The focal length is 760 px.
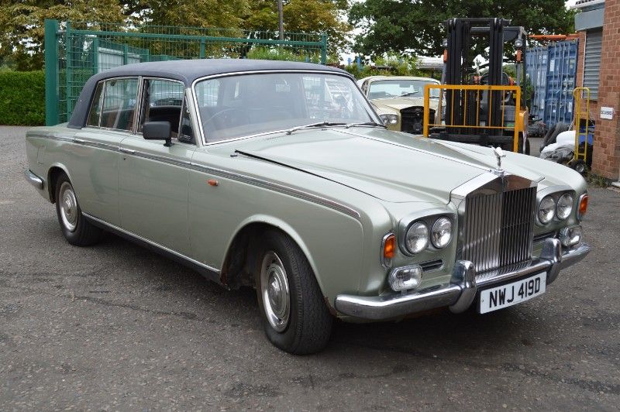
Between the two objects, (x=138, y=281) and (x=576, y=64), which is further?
(x=576, y=64)

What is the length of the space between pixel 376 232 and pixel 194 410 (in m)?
1.18

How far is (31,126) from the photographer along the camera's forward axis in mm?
24109

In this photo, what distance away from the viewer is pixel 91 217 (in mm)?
6266

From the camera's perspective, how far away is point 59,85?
43.8 ft

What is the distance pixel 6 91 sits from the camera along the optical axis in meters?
24.8

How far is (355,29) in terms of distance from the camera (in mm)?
48188

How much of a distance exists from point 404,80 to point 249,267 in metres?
11.7

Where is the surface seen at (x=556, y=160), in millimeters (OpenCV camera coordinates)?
(4129, -761, 12719)

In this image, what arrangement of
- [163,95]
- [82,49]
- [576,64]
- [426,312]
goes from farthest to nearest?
[576,64], [82,49], [163,95], [426,312]

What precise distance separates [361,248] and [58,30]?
11.3 m

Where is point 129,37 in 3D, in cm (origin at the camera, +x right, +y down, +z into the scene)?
(-330, -308, 1387)

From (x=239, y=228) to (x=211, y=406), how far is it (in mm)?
1143

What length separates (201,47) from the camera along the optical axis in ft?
46.1

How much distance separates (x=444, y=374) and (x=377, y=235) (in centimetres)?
92

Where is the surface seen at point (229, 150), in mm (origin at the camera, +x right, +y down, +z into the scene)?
(-497, -344, 4699)

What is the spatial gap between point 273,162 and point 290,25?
41816 millimetres

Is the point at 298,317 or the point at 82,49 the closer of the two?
the point at 298,317

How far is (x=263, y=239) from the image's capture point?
168 inches

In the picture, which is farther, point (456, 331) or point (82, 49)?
point (82, 49)

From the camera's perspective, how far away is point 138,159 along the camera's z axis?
17.7 ft

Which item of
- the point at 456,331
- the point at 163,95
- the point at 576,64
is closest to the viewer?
the point at 456,331

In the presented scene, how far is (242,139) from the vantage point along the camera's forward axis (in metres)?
4.88
